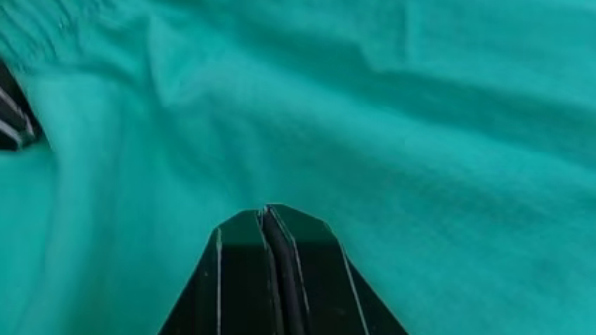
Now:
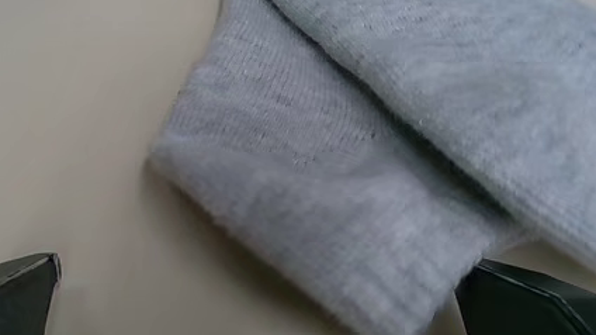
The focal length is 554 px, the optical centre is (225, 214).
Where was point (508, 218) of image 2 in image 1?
moved
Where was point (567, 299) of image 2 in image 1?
on the gripper
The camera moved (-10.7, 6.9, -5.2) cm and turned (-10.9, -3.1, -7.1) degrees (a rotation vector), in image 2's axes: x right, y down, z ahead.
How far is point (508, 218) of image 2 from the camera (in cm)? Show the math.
Same point in image 1: it moved, so can't triangulate
Estimated depth ≈ 9.0 cm
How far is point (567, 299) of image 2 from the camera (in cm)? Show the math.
Same point in image 1: it moves with the camera, so can't triangulate
Estimated depth ≈ 7.1 cm
